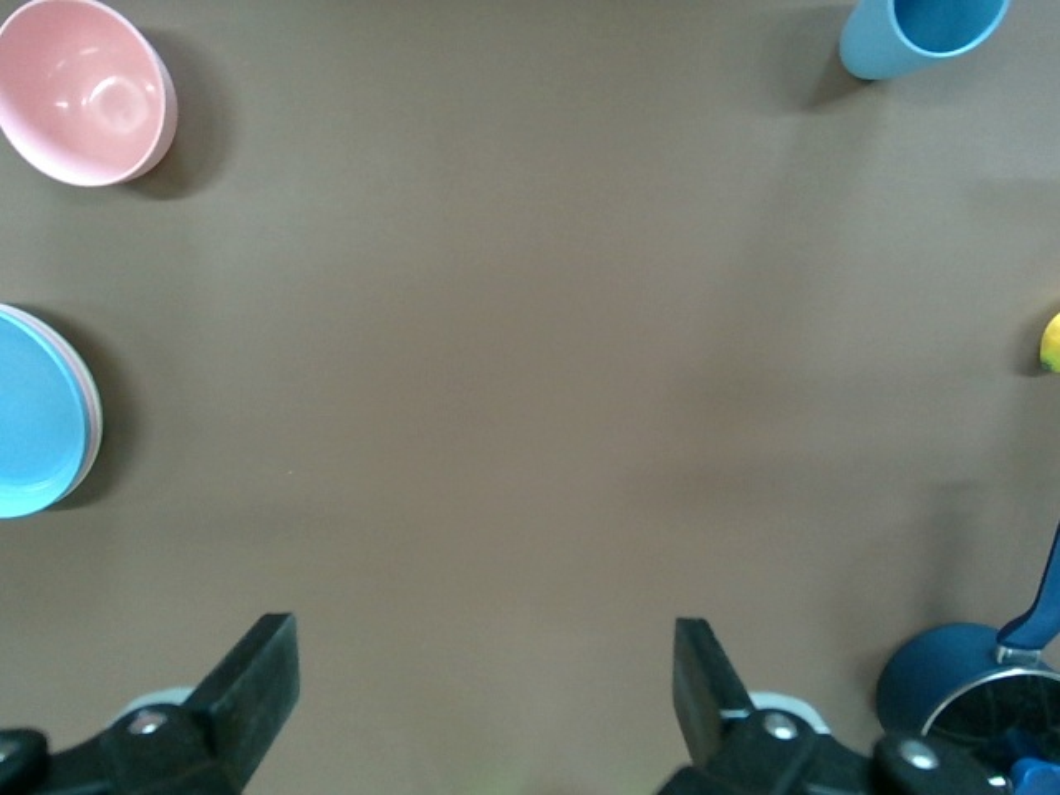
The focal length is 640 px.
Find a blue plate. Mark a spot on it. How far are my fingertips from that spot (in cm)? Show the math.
Where the fingertips would meet: at (491, 633), depth ≈ 16.4 cm
Blue plate: at (50, 398), depth ≈ 58.1 cm
Ahead = object depth − fingertip depth = 58.1 − 16.4 = 41.7 cm
Right of the fingertips ≈ -43.2 cm
Down from the fingertips ≈ -6.1 cm
Total distance = √(ahead² + right² + down²) = √(41.7² + (-43.2)² + (-6.1)²) = 60.4 cm
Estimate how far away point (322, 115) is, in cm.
53.9
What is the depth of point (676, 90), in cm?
52.8
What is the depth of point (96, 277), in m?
0.573
